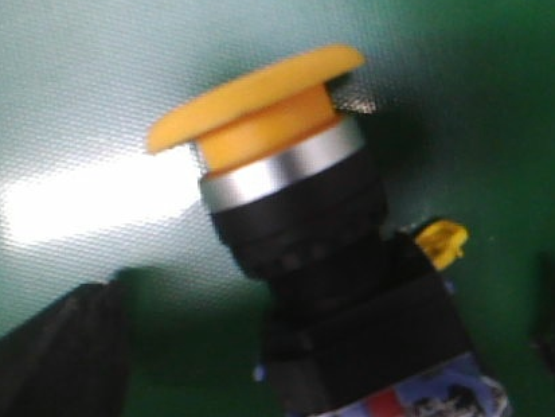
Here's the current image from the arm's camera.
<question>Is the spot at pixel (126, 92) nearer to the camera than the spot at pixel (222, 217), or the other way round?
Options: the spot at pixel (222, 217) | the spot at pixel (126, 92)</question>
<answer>the spot at pixel (222, 217)</answer>
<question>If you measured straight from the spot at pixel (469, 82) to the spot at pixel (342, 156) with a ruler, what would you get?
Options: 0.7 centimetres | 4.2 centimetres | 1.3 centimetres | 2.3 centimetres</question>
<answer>4.2 centimetres</answer>
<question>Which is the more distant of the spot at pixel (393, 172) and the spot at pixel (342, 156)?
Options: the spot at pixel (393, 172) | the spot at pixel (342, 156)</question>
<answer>the spot at pixel (393, 172)</answer>
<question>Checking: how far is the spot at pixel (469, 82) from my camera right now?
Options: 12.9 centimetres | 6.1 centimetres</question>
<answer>12.9 centimetres</answer>
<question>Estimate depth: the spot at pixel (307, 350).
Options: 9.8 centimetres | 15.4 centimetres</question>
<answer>9.8 centimetres</answer>
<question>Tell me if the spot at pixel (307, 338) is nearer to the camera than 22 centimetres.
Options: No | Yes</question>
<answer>Yes</answer>
